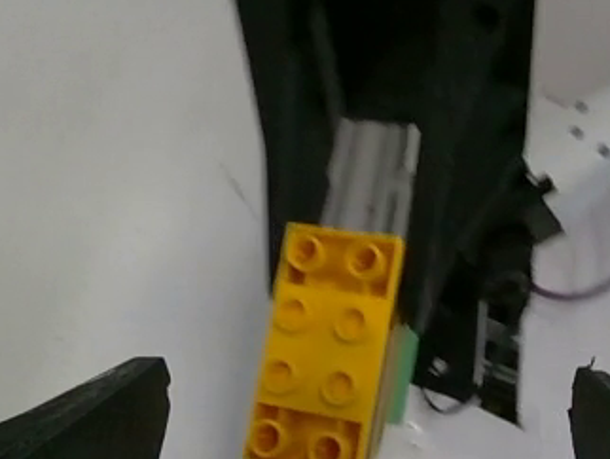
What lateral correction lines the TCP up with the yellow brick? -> left 1.2 cm
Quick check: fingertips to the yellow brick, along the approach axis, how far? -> approx. 1.7 cm
